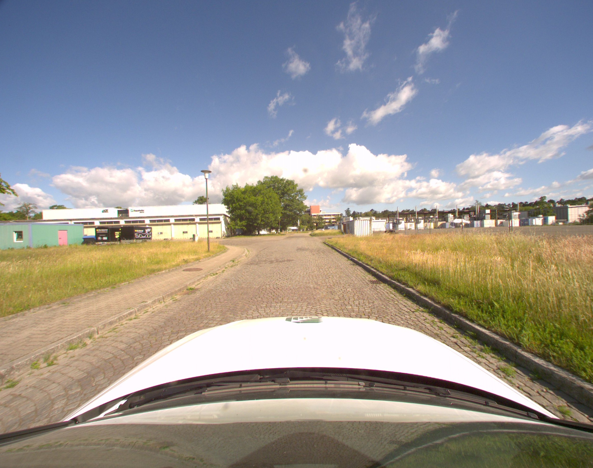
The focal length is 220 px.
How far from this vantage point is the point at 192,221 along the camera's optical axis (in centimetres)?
5237

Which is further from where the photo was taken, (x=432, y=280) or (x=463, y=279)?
(x=432, y=280)

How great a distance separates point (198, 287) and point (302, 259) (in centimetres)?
542

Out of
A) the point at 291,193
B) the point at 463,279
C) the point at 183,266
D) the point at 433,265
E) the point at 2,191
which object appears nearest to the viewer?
the point at 463,279

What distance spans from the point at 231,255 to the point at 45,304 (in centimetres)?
913

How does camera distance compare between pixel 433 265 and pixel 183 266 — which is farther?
pixel 183 266

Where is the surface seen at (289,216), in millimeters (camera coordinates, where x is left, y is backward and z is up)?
(3545, -69221, 5016)

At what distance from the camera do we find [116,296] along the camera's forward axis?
5.39 metres

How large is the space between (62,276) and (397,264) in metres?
9.78

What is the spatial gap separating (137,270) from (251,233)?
55205 mm

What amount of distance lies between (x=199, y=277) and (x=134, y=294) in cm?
209

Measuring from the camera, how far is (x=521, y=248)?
7.27m

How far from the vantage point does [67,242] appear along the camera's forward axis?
27609 millimetres

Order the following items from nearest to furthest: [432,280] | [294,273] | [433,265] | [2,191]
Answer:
[432,280] → [433,265] → [294,273] → [2,191]

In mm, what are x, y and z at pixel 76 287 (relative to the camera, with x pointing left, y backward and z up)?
(5487, -5437, -1324)

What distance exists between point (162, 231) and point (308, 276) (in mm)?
55624

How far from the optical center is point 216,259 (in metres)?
12.0

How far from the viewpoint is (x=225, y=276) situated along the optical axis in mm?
7970

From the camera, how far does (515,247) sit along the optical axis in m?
7.53

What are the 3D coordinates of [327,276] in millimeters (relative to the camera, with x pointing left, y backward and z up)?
(-876, -7311, -1420)

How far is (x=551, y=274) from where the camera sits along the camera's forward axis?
14.7ft

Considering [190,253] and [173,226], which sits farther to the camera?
[173,226]

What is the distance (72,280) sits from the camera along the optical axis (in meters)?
5.83
